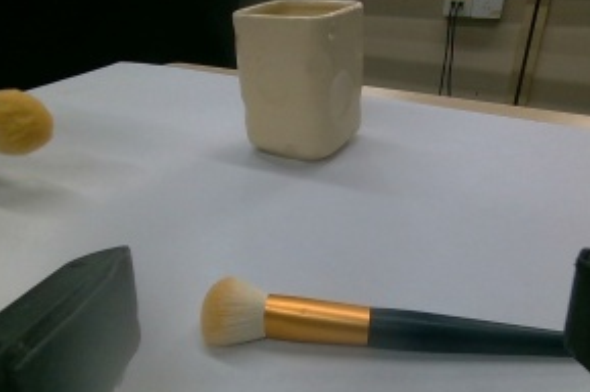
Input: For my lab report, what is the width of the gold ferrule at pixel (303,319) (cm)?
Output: 1.8 centimeters
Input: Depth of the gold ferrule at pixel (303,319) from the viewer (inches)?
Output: 7.7 inches
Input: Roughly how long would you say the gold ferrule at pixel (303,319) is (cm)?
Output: 4.5 centimeters
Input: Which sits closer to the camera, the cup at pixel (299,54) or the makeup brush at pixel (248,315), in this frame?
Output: The makeup brush
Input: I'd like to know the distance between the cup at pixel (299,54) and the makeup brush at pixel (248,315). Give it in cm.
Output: 19.6 centimeters
